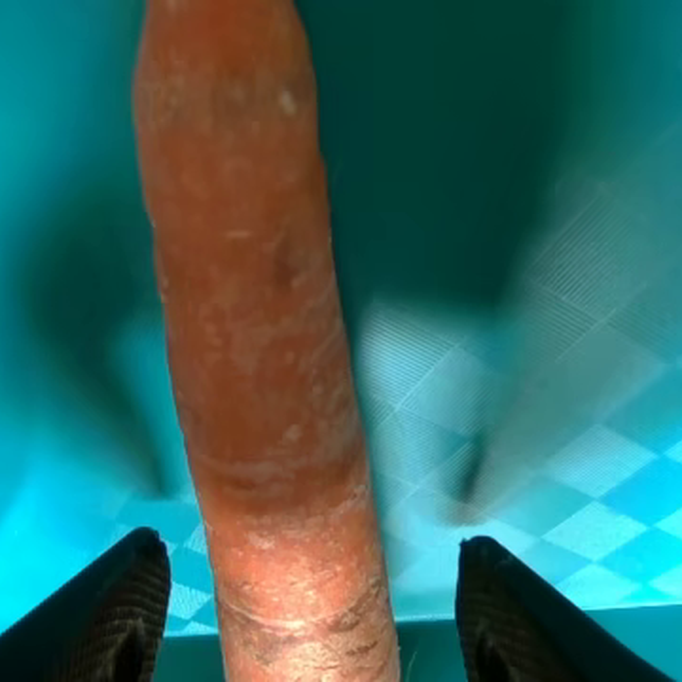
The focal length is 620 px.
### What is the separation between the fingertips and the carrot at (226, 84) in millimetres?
72 millimeters.

